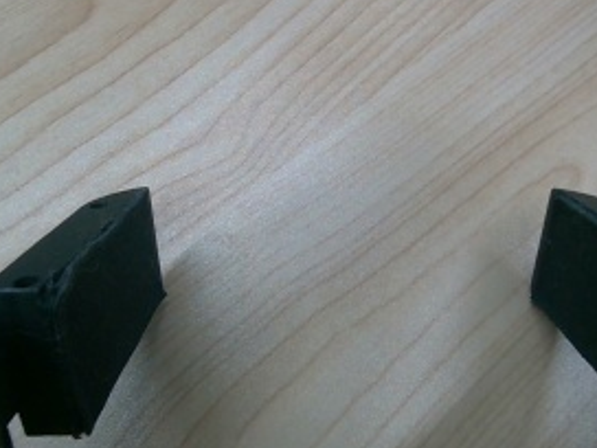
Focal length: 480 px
<question>quick q: the surface at x=203, y=332 under 5 inches from the cam? Write 1 for yes and 0 for no.</question>
<answer>1</answer>
<question>At what distance from the camera does the surface at x=38, y=370 appear?</question>
<answer>Somewhere near 2.6 inches.</answer>
<question>Depth check: which is nearer the camera, the surface at x=422, y=157 or the surface at x=391, y=398?</question>
<answer>The surface at x=391, y=398 is closer.</answer>
